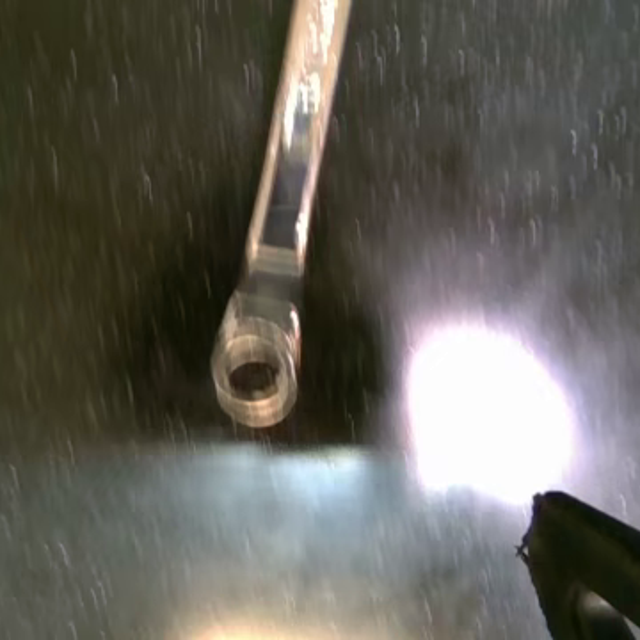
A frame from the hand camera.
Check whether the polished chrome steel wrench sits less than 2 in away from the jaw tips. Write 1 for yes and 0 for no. 0
